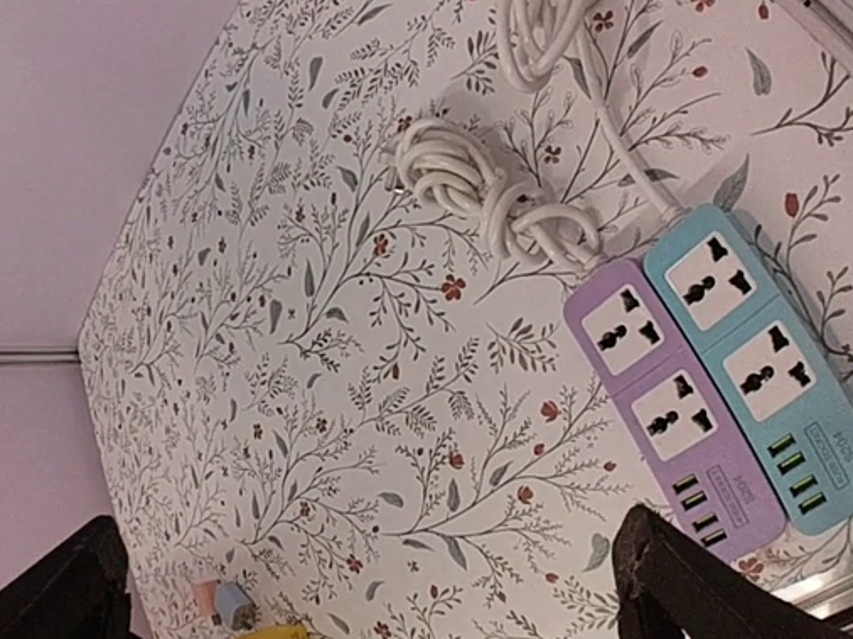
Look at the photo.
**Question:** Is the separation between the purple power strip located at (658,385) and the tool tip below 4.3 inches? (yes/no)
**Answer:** no

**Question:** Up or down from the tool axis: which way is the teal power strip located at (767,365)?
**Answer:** down

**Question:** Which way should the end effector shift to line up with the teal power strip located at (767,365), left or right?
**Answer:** right

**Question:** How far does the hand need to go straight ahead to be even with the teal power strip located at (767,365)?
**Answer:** around 4.0 inches

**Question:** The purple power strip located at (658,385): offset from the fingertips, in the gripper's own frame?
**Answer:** right: 5.4 inches, down: 2.7 inches, forward: 5.2 inches

